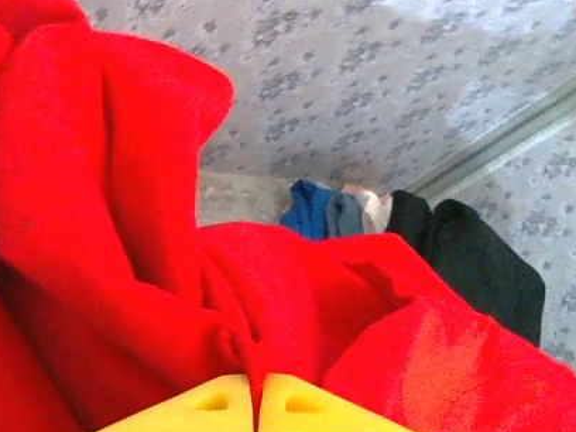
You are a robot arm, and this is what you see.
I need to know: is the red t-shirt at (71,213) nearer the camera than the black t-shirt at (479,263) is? Yes.
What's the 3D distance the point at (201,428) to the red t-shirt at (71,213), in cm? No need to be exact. Approximately 6 centimeters.
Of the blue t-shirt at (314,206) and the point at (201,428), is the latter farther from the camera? No.
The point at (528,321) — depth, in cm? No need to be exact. Looks like 67 centimeters.
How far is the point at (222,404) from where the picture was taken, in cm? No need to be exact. I'd say 8 centimeters.
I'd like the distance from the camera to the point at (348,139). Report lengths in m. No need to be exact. Estimated at 0.72 meters.
